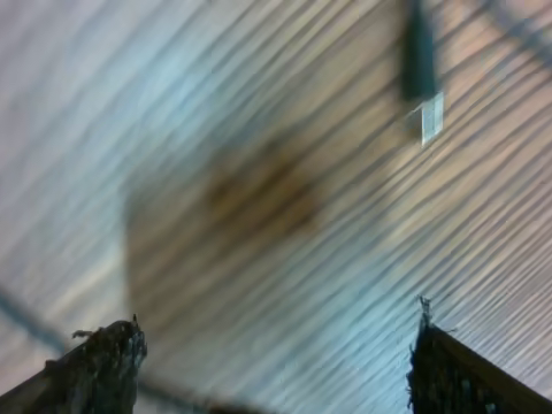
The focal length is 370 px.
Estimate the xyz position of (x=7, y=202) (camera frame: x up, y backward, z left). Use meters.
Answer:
(0.001, -0.124, 0.089)

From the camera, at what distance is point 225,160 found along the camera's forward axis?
0.421 ft

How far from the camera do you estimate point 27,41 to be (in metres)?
0.117

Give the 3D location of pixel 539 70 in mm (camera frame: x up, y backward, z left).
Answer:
(50, -133, -96)

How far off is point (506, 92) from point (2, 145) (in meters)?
0.174

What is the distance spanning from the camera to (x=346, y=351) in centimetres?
14.5

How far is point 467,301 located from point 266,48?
0.122 m

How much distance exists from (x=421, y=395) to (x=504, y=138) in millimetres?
98

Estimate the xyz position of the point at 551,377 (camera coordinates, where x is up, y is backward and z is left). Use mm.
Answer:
(-73, -156, -118)

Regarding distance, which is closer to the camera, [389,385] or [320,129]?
[320,129]

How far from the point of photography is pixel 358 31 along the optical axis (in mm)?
125

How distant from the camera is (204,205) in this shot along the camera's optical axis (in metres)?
0.130

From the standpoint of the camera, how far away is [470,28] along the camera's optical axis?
12.8 centimetres

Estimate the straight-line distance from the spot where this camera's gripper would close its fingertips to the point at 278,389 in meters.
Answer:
0.063

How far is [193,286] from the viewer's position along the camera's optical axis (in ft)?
0.443

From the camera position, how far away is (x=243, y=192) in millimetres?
131

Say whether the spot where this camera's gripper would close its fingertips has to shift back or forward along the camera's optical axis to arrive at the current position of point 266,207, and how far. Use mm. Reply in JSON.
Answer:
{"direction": "forward", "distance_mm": 38}

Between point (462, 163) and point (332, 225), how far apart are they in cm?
5.4

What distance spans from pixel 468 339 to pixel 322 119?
107 millimetres

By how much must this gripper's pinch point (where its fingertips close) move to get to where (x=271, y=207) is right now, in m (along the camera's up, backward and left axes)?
(0.034, -0.038, 0.003)

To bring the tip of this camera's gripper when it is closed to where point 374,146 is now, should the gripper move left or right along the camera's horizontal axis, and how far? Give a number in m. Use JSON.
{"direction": "right", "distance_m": 0.034}

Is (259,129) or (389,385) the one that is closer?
(259,129)

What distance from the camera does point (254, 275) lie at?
0.136 metres

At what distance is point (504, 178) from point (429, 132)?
0.035 meters
